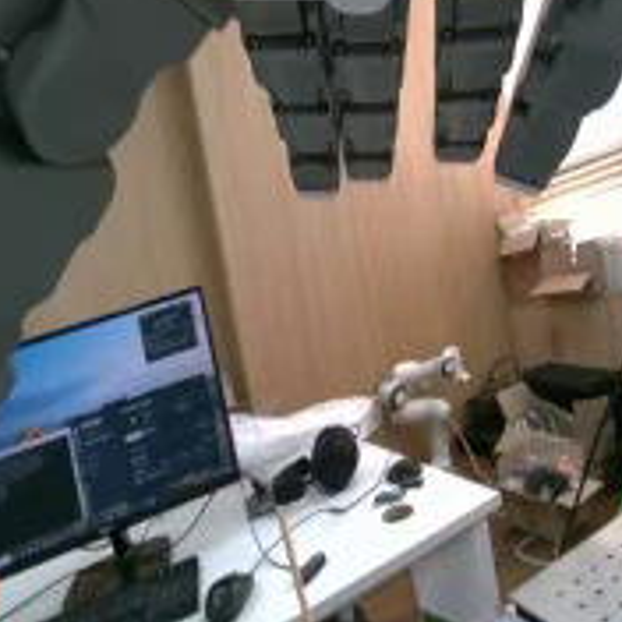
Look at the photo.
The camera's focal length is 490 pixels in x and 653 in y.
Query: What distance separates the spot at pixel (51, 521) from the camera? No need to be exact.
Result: 0.9 m.
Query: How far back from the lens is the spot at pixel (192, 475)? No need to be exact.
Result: 1.0 m.
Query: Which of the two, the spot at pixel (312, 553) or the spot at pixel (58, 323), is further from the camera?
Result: The spot at pixel (58, 323).
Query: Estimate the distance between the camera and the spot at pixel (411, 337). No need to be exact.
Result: 3.1 m.
